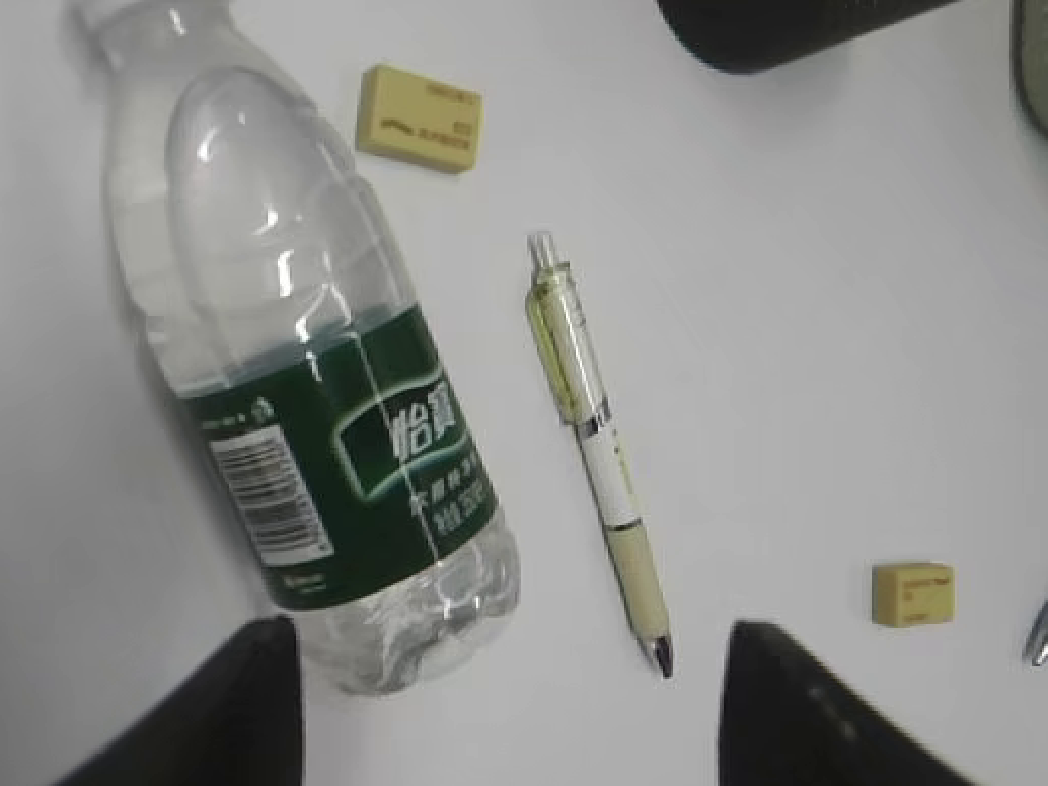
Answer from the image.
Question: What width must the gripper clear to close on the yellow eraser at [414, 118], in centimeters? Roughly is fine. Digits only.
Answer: 2

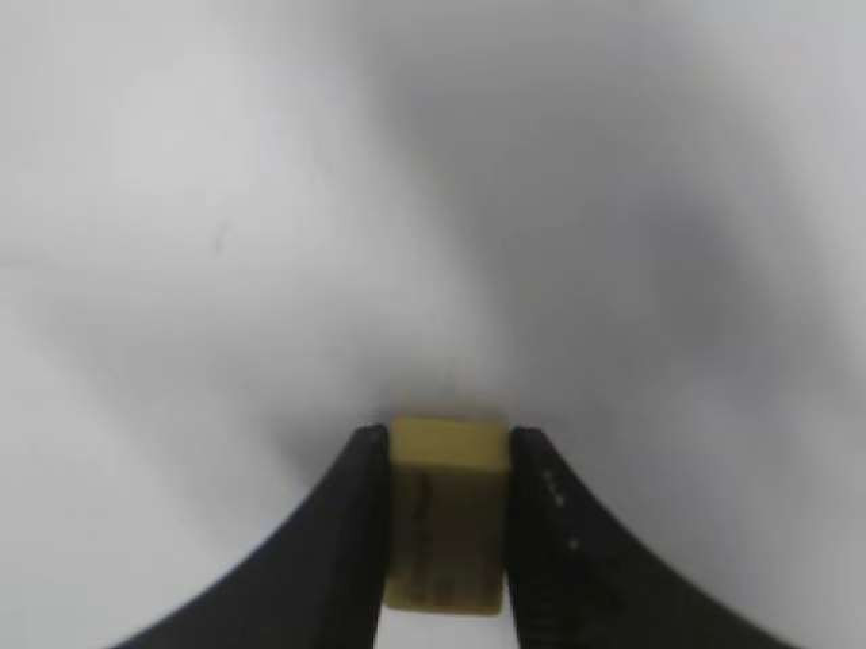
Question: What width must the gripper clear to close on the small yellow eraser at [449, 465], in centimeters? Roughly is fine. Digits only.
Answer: 2

